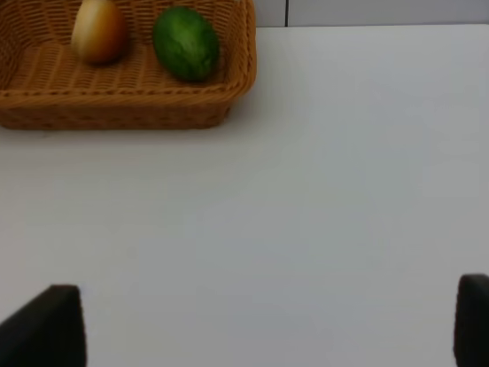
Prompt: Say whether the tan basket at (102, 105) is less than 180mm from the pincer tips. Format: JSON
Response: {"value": false}

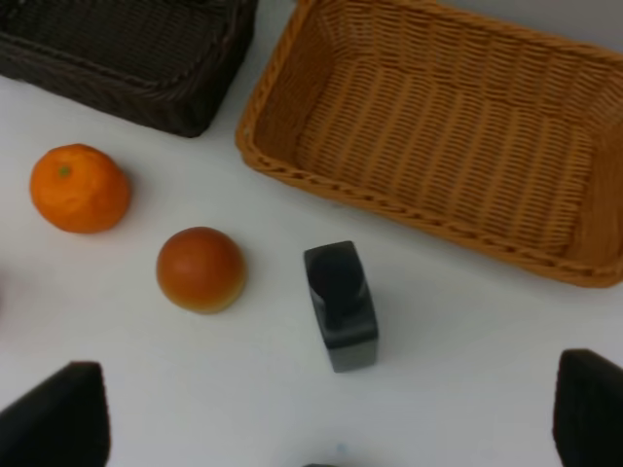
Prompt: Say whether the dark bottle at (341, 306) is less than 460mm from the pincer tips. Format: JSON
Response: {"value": true}

